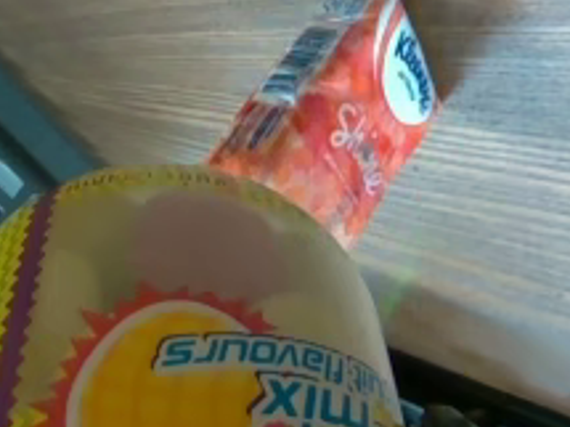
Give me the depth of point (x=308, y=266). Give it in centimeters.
9.5

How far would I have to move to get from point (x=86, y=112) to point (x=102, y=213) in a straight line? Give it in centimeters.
42.7

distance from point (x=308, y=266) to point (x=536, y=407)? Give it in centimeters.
41.0

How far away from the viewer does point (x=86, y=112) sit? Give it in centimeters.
50.4

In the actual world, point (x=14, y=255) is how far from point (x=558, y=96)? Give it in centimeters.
19.0

